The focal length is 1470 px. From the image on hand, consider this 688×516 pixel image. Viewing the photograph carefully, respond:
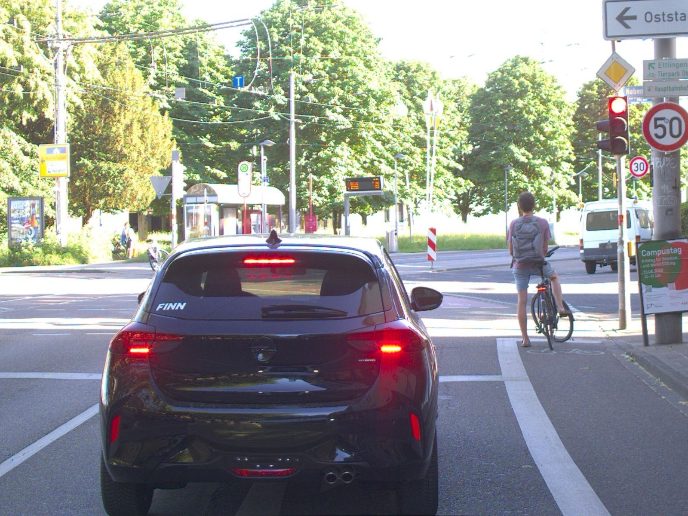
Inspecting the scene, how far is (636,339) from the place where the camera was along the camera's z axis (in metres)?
19.6

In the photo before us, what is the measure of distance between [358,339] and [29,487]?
252cm

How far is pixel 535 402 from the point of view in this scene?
1251 cm

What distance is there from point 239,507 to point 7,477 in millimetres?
1987

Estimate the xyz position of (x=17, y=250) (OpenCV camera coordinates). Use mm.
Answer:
(-12422, -290, 56275)

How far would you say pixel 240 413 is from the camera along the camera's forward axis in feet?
22.8

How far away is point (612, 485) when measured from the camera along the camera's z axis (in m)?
8.59

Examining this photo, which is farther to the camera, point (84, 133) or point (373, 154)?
point (373, 154)

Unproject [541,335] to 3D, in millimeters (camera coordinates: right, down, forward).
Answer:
(2410, 942, 17930)

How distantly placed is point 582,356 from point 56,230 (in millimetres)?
41878

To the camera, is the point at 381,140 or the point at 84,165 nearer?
the point at 84,165

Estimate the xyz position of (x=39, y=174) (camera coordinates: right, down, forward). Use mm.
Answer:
(-12689, -3455, 61618)

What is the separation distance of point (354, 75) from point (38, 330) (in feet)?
184

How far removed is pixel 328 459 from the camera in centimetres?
674

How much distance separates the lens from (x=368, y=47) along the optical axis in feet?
247

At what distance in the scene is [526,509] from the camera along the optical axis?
7906 millimetres

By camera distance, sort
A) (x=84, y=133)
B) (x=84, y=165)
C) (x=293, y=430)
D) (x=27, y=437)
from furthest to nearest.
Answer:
(x=84, y=133)
(x=84, y=165)
(x=27, y=437)
(x=293, y=430)

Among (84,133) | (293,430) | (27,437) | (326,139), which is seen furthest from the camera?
(326,139)

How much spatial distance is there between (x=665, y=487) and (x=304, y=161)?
67791mm

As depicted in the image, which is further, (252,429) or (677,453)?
(677,453)

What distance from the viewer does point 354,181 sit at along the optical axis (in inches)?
3020

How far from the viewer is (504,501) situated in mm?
8113

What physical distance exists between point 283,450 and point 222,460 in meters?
0.29
